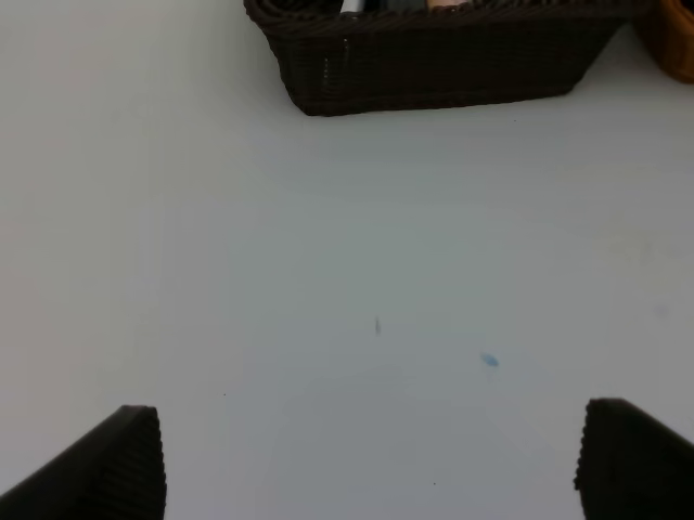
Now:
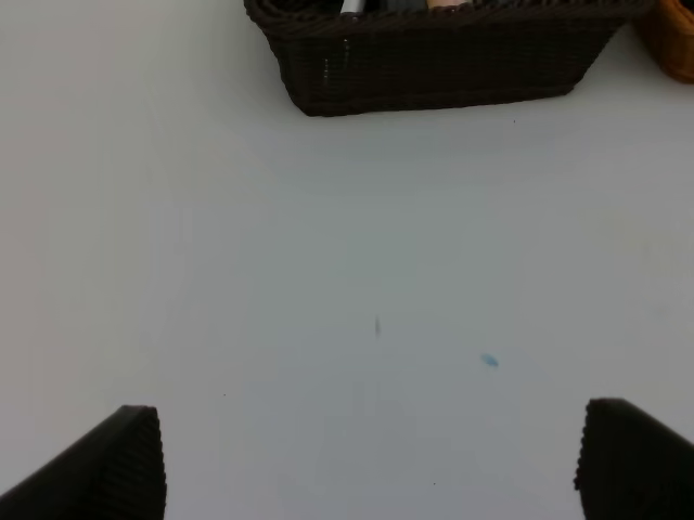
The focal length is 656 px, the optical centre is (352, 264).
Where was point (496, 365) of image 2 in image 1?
[496, 364]
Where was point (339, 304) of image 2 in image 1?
[339, 304]
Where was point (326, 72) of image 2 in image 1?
[326, 71]
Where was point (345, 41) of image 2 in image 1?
[345, 41]
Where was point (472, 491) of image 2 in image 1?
[472, 491]
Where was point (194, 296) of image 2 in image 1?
[194, 296]
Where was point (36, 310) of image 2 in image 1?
[35, 310]
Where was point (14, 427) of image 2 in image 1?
[13, 427]
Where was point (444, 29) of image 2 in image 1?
[444, 29]
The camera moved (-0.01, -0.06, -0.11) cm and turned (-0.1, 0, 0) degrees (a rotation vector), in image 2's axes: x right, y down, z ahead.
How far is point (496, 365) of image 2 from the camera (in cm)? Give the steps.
Match in image 1: (496, 364)
Lens distortion: small
Without the rotation = (496, 364) rotated by (0.1, 0, 0) degrees = (496, 363)
Parallax in y = 363 - 365 = -2 px, too small to triangulate
Estimated depth ~ 40.7 cm
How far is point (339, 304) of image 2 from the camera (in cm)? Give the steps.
Match in image 1: (339, 304)
Lens distortion: small
Without the rotation = (339, 304) rotated by (0.1, 0, 0) degrees = (339, 303)
Parallax in y = 303 - 304 = -1 px, too small to triangulate
Estimated depth ~ 42.9 cm
